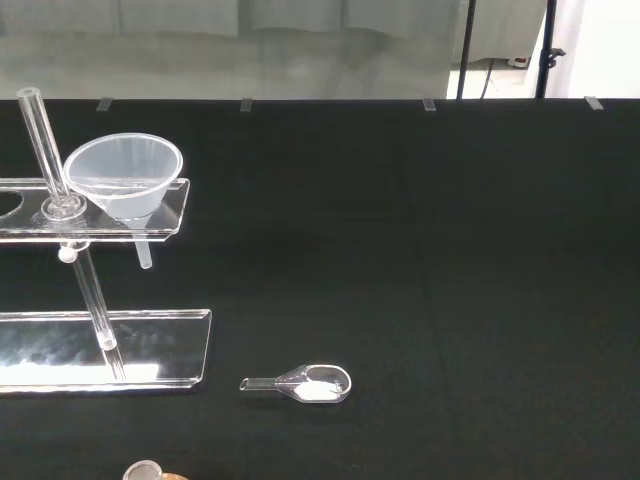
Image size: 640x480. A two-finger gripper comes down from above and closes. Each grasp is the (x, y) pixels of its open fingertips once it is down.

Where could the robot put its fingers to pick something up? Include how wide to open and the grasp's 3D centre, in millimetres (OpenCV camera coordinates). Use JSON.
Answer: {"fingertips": [[280, 369], [359, 399]], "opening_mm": 85, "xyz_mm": [-3, 140, 596]}

